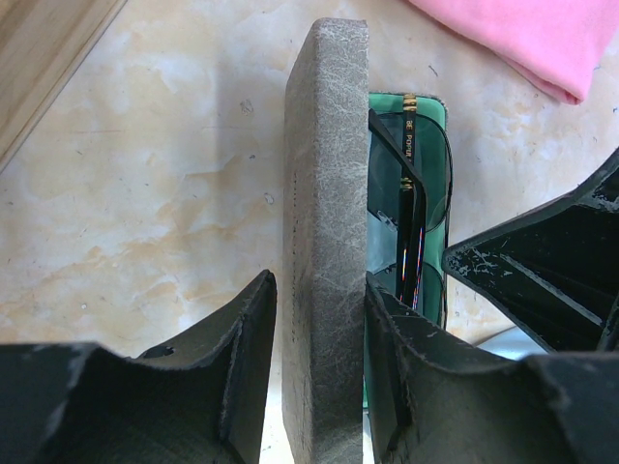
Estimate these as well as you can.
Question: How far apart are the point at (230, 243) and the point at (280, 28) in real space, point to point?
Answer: Estimated: 113 millimeters.

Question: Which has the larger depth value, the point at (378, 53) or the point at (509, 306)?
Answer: The point at (378, 53), by depth.

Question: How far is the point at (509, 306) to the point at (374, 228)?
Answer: It comes to 69 millimeters.

